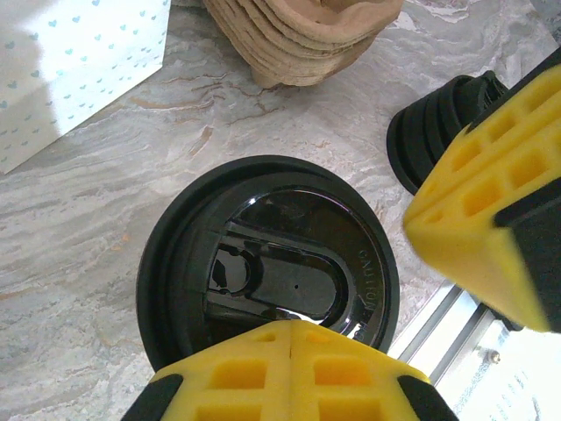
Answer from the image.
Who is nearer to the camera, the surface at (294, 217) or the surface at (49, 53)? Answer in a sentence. Depth-wise, of the surface at (294, 217) and the surface at (49, 53), the nearer is the surface at (294, 217).
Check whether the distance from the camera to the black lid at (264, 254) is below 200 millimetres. yes
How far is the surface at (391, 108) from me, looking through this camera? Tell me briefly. The surface at (391, 108) sits 299 millimetres from the camera.
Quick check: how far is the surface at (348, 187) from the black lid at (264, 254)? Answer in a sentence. Measured in 3D, the distance from the surface at (348, 187) to the black lid at (264, 254) is 43 millimetres.
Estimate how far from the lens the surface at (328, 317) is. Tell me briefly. The surface at (328, 317) sits 101 millimetres from the camera.
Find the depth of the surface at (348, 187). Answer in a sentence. By my estimate, the surface at (348, 187) is 122 millimetres from the camera.
